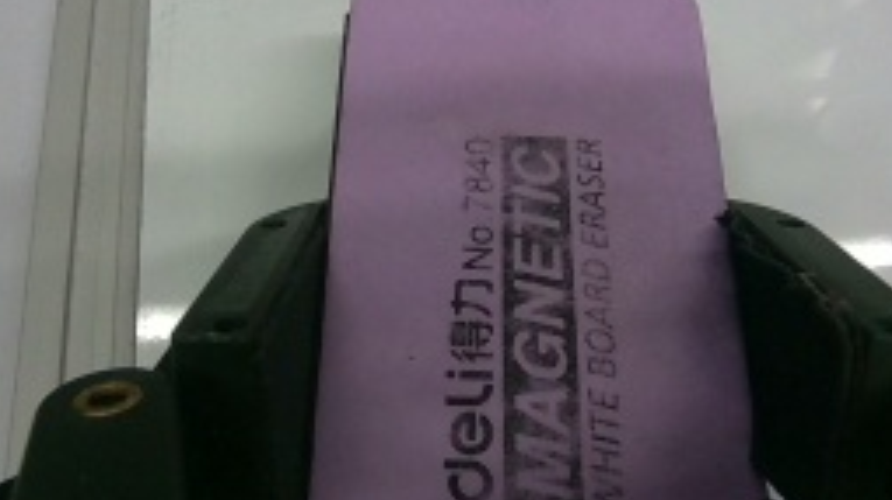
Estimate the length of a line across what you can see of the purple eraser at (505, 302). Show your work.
True size ≈ 4.5 cm
Opposite edges: (327, 302), (732, 302)
Size in pixels = 732 - 327 = 405 px
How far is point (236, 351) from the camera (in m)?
0.064
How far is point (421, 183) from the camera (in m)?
0.088
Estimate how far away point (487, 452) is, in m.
0.077
